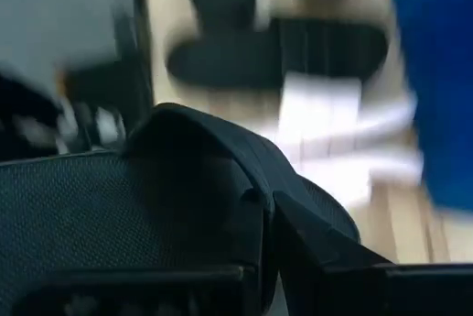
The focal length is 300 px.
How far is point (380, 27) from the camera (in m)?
0.352
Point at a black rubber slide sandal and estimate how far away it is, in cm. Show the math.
Position in the image: (328, 48)
Edges: (170, 53), (386, 53)
Size in pixels = 386 - 170 = 216 px
Real size ≈ 26.0 cm
Depth = focal length × real size / size in pixels = 300 × 26.0 / 216 = 36.1 cm
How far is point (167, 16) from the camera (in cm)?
37.8
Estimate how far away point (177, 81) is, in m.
0.366
